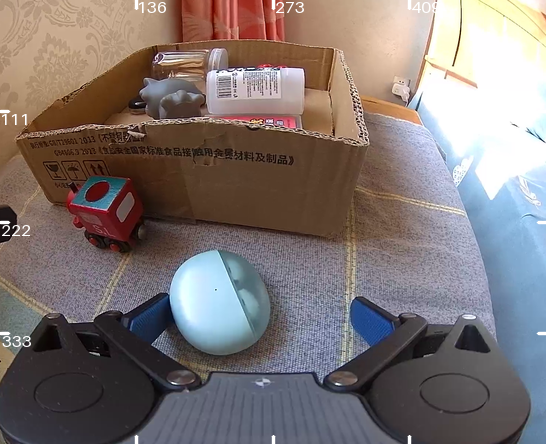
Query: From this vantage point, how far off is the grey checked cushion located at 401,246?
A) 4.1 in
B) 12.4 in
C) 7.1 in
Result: C)
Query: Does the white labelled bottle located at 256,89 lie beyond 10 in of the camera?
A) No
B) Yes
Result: A)
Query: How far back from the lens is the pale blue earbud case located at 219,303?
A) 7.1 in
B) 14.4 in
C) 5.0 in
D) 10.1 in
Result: C)
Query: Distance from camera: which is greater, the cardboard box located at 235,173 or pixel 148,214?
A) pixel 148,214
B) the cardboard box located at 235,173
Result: A)
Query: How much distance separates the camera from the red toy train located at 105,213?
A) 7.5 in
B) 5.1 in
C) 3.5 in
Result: B)
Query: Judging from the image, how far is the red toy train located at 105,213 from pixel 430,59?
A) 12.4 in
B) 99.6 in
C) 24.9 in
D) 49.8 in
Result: D)
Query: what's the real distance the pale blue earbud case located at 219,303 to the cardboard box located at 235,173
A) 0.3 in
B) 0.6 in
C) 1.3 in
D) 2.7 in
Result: D)
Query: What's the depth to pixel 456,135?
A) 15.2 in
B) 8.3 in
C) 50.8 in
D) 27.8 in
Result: D)
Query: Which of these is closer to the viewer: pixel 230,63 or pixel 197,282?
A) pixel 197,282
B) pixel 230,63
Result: A)
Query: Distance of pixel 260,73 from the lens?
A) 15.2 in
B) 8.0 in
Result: B)
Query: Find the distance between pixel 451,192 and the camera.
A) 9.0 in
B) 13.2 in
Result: A)
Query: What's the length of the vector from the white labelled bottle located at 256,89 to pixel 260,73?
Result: 0.6 in
